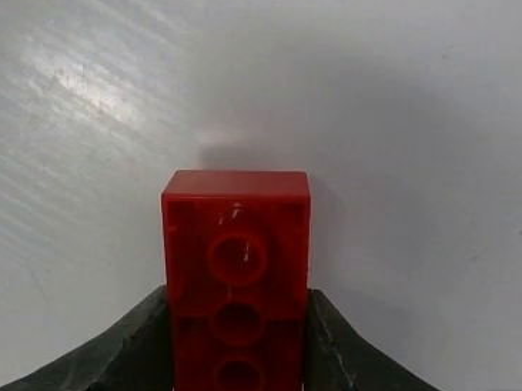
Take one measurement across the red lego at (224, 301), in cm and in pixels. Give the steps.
True size ≈ 3.2 cm
Opposite edges: (170, 301), (305, 303)
Size in pixels = √((305 - 170)² + (303 - 301)²) = 135 px
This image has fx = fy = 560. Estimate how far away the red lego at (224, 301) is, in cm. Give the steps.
Distance = focal length · true size / size in pixels = 560 · 3.2 / 135 = 13.3 cm
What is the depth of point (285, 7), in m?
0.129
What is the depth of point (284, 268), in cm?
12.8
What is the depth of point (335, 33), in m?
0.131
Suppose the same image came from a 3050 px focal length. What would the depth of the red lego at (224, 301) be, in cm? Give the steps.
Distance = focal length · true size / size in pixels = 3050 · 3.2 / 135 = 72.3 cm
